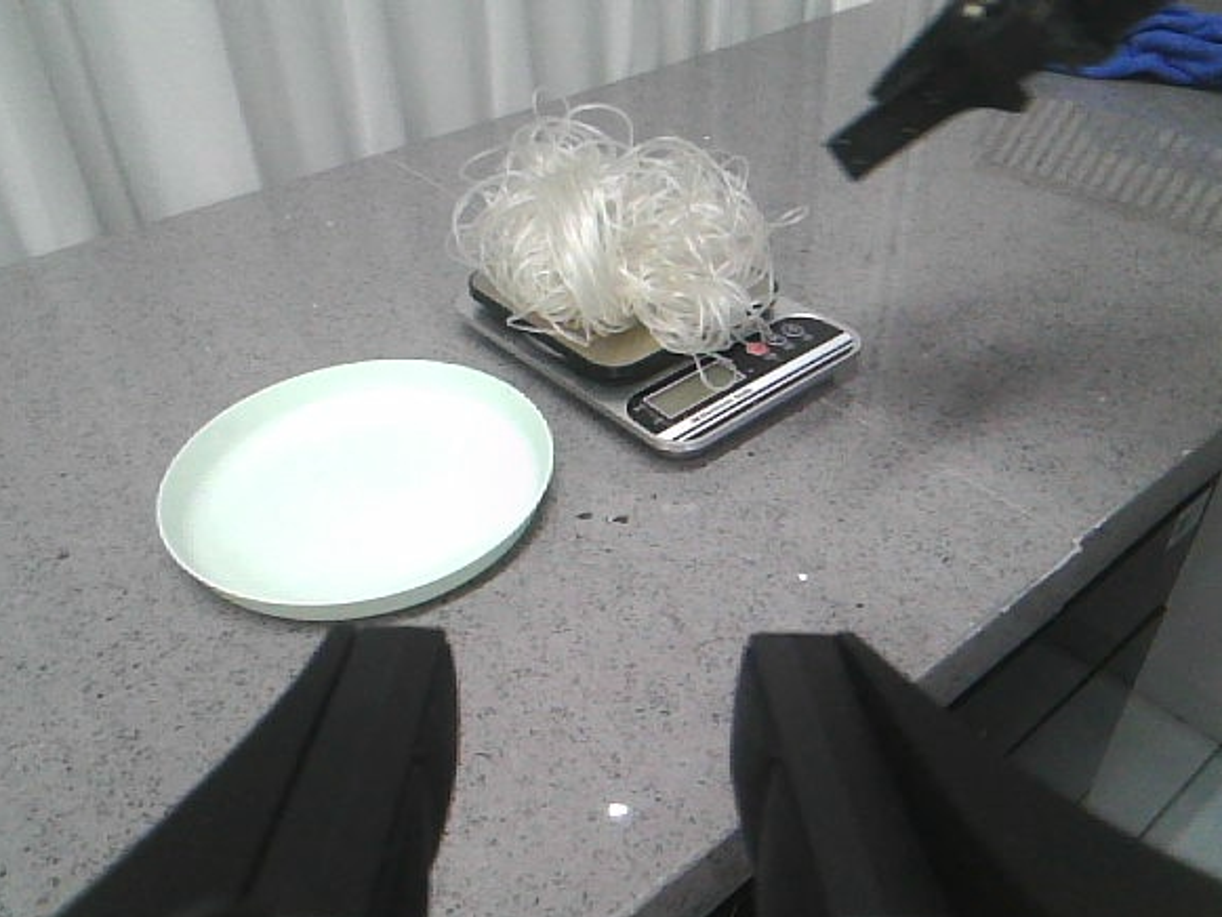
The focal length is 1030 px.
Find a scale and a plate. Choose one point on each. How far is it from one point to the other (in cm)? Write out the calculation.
Scale: pixel (648, 390), depth ~ 52.7 cm
Plate: pixel (362, 484), depth ~ 50.3 cm
Gap in the image plane ~ 14.9 cm
Depth gap = 52.7 - 50.3 = 2.4 cm
Total distance = sqrt(gap in the image plane**2 + depth gap**2) = sqrt(14.9**2 + 2.4**2) = 15.1 cm
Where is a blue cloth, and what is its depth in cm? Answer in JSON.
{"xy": [1180, 47], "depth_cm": 88.2}
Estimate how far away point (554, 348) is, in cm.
54.5
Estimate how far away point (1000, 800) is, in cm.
7.9
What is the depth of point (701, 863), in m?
0.349
